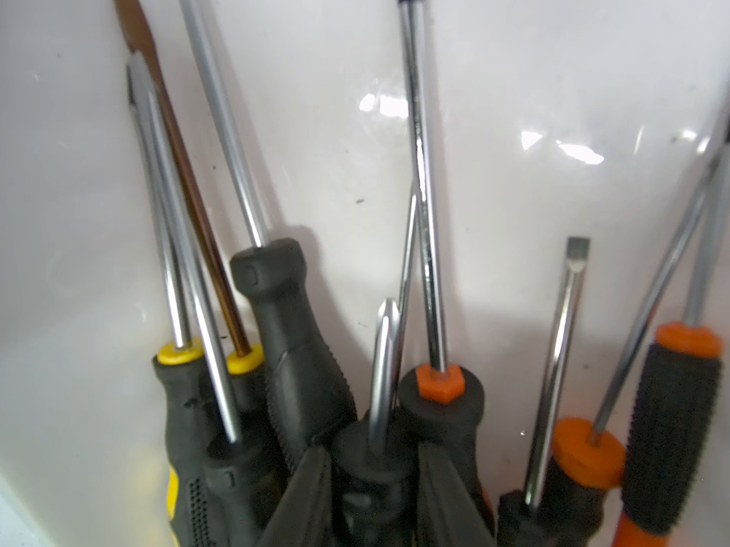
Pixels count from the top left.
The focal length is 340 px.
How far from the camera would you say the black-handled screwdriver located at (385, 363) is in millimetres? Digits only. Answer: 101
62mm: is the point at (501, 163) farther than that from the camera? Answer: yes
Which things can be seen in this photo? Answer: Several screwdrivers and black gripper fingers
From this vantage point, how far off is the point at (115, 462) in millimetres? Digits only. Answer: 111
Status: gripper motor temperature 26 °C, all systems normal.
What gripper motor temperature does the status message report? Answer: 26 °C
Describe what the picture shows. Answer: Several screwdrivers with mostly black handles, some with orange or yellow parts, lie on a glossy white surface, with black gripper fingers at the bottom edge.
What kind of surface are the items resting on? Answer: A shiny white surface
